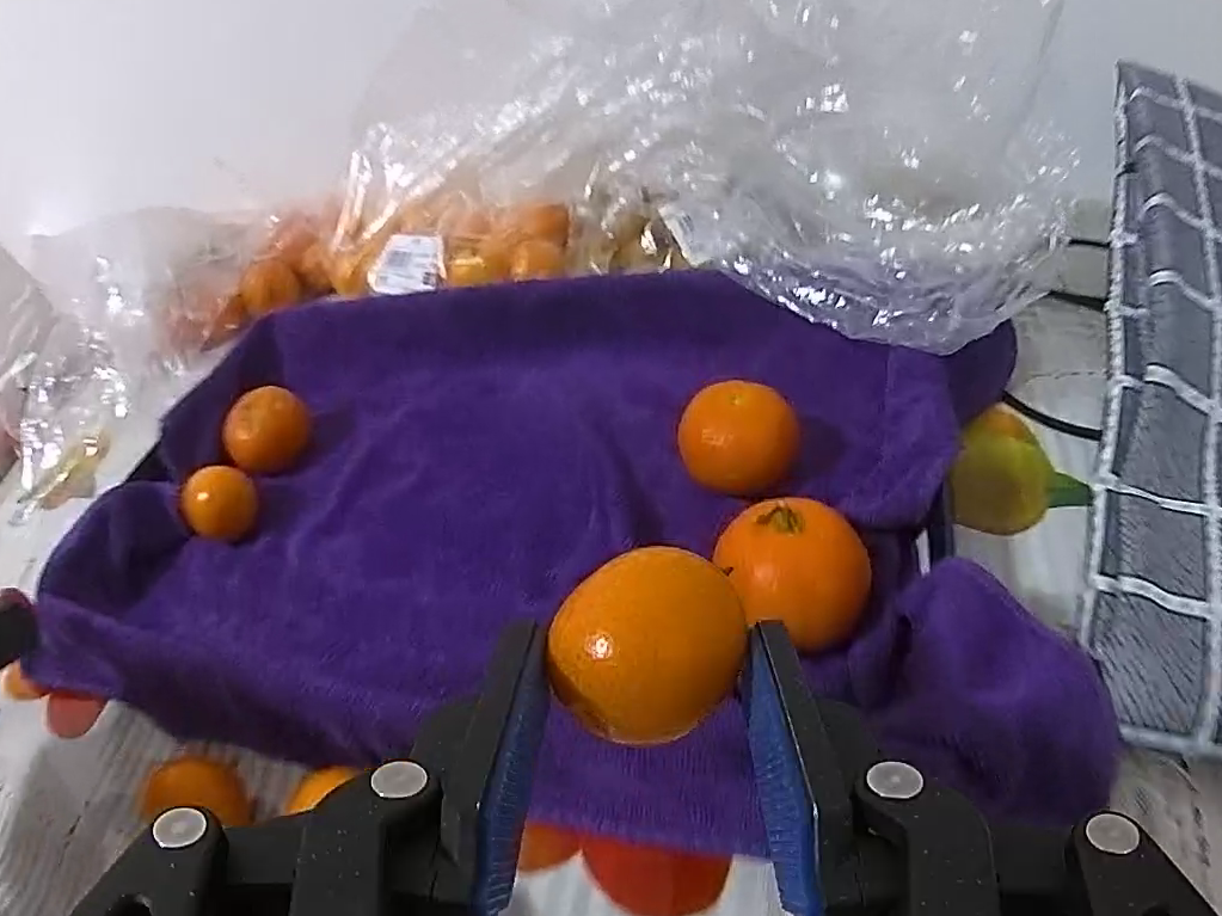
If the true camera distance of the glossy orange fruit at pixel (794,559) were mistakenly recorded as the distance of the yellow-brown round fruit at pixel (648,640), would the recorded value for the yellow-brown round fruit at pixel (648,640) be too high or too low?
too high
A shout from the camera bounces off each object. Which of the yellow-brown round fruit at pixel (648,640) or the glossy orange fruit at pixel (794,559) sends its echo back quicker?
the yellow-brown round fruit
